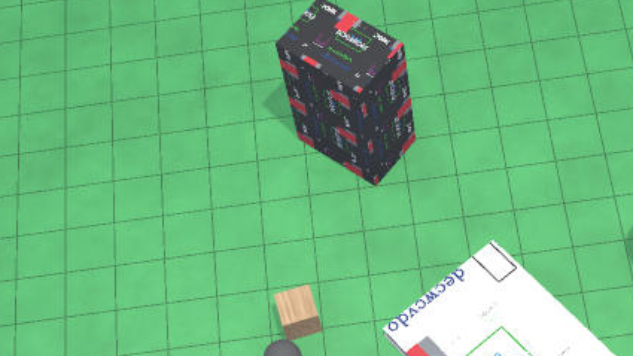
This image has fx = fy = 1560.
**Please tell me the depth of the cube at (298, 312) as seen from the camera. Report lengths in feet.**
4.8 feet

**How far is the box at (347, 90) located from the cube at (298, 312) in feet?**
0.7 feet

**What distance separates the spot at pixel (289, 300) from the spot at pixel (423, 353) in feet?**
0.4 feet

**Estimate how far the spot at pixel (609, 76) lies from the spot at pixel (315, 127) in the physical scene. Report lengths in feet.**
1.0 feet

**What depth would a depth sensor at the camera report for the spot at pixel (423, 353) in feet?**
4.7 feet

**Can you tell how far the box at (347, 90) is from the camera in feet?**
4.7 feet

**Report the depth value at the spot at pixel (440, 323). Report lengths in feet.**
4.7 feet

